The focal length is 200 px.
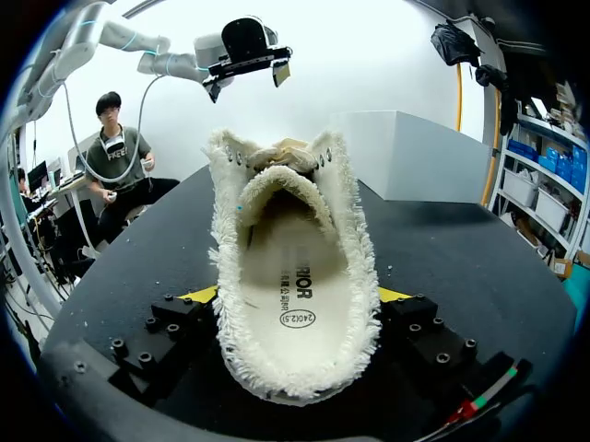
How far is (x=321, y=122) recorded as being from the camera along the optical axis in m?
1.333

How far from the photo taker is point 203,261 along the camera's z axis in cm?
15.2

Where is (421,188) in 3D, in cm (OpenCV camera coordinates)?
(21.2, -5.2, 27.6)

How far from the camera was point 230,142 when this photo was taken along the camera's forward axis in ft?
0.382

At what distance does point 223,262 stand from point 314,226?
74 millimetres

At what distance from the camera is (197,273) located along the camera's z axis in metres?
0.139

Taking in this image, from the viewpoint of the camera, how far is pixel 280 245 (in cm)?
12.9

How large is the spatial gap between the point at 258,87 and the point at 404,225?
1.455 metres

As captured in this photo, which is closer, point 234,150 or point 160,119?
point 234,150

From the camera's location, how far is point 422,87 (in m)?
1.102

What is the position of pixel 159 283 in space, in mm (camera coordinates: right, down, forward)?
(-112, 52, 123)

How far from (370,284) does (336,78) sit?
154.3cm

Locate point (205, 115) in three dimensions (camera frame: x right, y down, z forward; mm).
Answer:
(-736, -835, 1278)

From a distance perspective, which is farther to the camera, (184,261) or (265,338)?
(184,261)

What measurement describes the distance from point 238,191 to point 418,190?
11.46 inches

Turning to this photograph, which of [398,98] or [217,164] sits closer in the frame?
[217,164]

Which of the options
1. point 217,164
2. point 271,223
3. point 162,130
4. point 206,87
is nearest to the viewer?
point 217,164

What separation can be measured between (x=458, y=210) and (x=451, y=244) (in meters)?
0.152

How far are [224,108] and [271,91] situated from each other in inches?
15.23

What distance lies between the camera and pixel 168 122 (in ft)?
4.161

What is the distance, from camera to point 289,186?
114 millimetres

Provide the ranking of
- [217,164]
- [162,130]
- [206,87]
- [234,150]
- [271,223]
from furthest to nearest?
[162,130], [206,87], [271,223], [234,150], [217,164]

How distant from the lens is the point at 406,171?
0.855 feet
